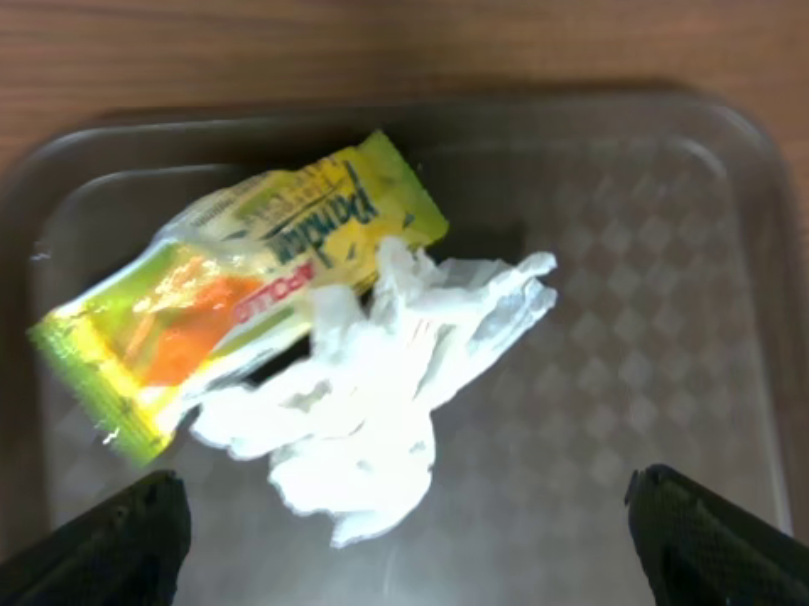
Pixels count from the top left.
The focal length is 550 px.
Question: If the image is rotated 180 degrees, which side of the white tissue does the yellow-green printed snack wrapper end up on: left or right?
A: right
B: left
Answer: A

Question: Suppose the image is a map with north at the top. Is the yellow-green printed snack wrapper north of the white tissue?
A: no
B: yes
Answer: B

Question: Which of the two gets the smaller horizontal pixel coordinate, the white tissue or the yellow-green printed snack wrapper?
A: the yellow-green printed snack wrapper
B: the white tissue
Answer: A

